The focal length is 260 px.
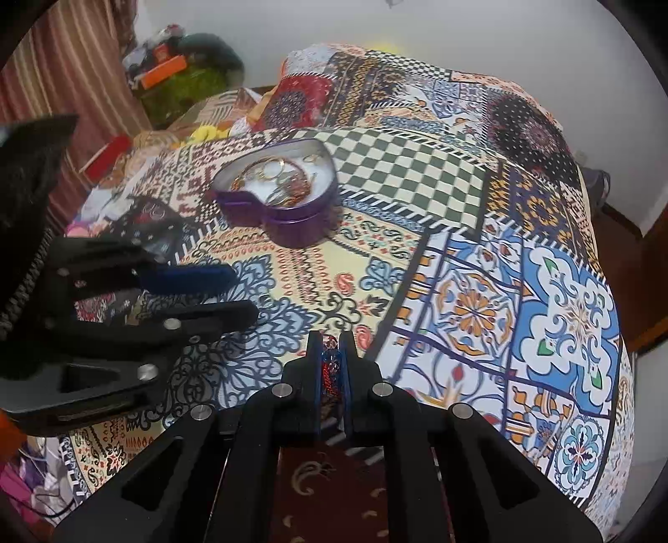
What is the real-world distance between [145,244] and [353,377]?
217mm

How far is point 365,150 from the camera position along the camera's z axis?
0.236 meters

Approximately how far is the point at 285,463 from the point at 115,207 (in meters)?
0.388

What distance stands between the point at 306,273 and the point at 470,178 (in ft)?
0.610

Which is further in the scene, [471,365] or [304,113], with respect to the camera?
[304,113]

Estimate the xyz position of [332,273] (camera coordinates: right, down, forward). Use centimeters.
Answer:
(0.4, -0.2, 16.8)

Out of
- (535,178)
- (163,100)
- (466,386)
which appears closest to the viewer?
(466,386)

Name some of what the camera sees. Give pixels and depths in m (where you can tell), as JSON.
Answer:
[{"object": "striped curtain", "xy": [84, 63]}, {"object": "red beaded bracelet", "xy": [330, 368]}, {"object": "dark pouch", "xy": [146, 222], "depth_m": 0.210}]

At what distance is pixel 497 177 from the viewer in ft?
0.696

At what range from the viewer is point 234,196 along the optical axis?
17.0 cm

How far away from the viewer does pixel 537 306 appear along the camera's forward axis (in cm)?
13.9

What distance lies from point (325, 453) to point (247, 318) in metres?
0.080

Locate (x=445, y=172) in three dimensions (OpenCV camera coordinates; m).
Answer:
(0.114, -0.099, 0.214)

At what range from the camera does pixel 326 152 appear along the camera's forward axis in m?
0.192

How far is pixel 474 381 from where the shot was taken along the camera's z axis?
0.390 ft

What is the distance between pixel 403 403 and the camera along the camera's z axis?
0.232 ft

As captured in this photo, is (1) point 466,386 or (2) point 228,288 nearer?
(1) point 466,386

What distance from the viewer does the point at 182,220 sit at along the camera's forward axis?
0.216m
